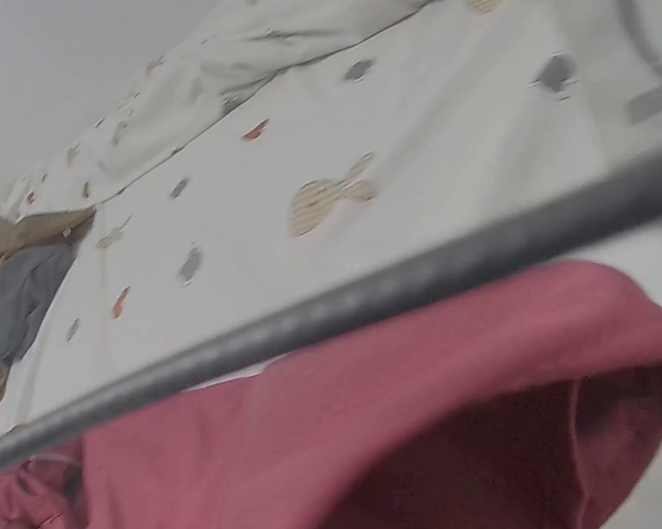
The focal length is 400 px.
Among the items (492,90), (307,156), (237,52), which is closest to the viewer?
(492,90)

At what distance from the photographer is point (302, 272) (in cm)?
28.4

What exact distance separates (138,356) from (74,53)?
1.12 metres

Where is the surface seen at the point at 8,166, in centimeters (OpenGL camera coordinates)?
(-124.5, 43.8, -129.8)

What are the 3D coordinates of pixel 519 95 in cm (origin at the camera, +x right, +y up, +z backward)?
(12.4, 11.1, -25.4)

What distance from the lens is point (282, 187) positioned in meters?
0.37

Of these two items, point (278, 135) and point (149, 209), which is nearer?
point (278, 135)

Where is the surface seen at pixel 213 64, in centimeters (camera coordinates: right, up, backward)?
(-16.2, 29.7, -55.7)

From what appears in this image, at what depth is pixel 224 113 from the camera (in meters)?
0.59

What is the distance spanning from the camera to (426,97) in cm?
31.7

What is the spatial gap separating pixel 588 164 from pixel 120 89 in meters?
1.29

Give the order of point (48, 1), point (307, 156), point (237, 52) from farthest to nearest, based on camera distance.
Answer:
point (48, 1)
point (237, 52)
point (307, 156)

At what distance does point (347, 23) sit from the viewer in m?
0.43

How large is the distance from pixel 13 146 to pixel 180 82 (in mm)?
1140

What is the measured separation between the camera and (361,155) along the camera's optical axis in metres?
0.33

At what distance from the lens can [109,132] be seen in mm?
826

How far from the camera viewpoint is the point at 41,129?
118.7 cm

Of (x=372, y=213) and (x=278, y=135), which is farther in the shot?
(x=278, y=135)

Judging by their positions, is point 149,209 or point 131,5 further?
point 131,5

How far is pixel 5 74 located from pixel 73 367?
3.900ft

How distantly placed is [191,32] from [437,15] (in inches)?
33.78

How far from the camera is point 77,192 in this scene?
0.96 metres

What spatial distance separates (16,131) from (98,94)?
40.7 centimetres
